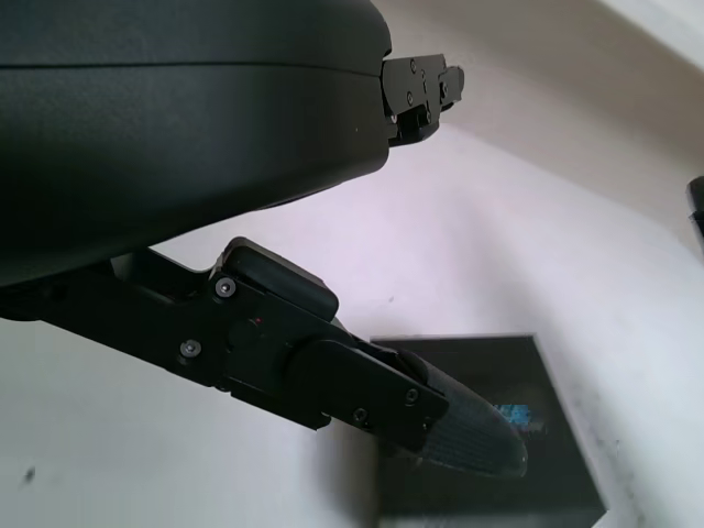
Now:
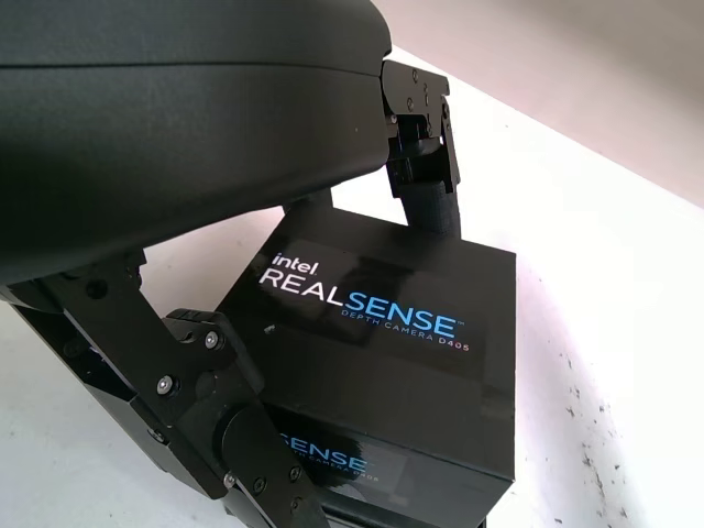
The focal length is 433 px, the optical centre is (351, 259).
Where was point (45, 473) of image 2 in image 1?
out of view
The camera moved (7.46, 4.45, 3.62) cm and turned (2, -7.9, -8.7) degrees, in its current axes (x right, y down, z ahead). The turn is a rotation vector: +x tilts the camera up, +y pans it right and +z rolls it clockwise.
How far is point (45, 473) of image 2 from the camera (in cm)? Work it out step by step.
In image 1: out of view, so can't triangulate
Depth ~ 15.2 cm
